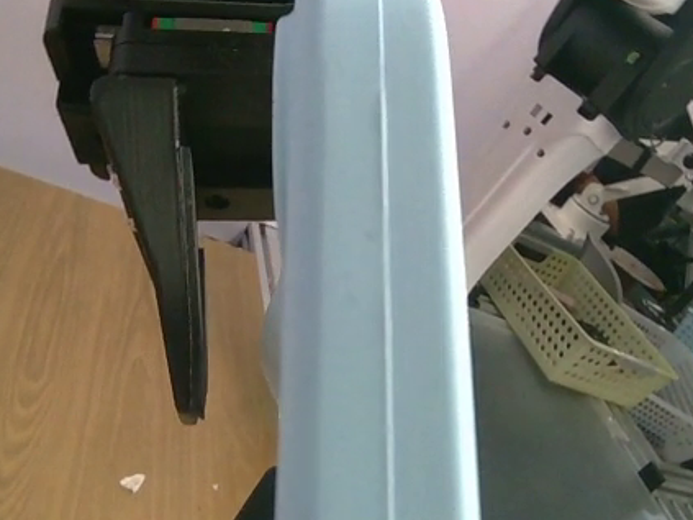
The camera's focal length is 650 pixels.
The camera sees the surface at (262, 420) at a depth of 53.6 cm.
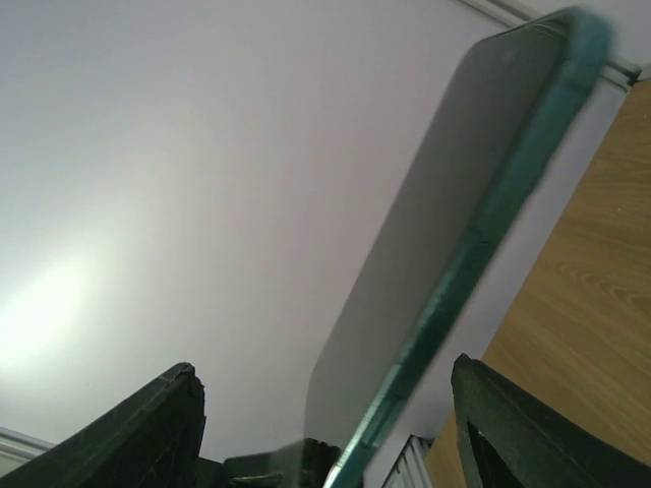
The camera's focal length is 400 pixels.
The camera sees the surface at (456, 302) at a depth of 8.3 cm.
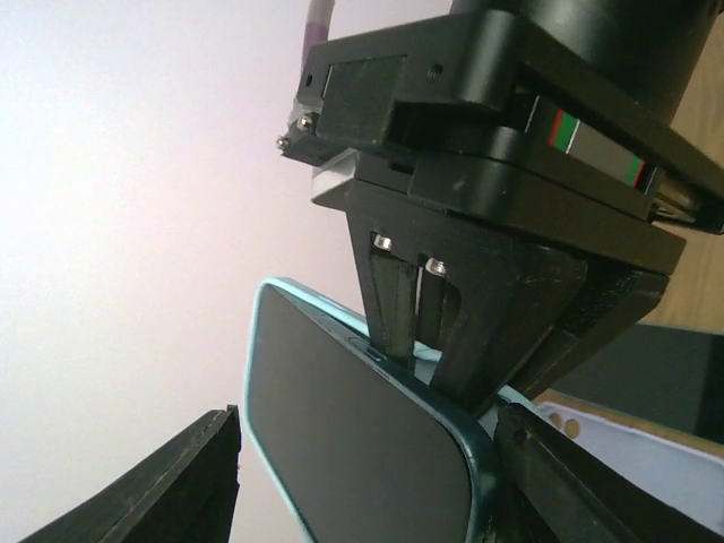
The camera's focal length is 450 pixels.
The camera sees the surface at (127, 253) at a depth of 44.8 cm.
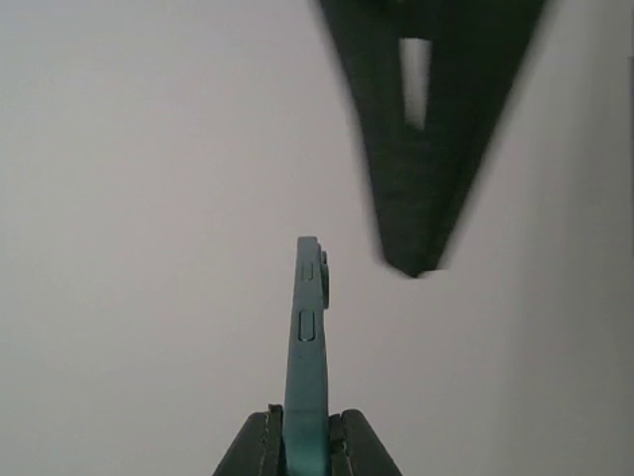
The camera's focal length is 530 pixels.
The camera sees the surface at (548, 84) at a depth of 50.0 cm.
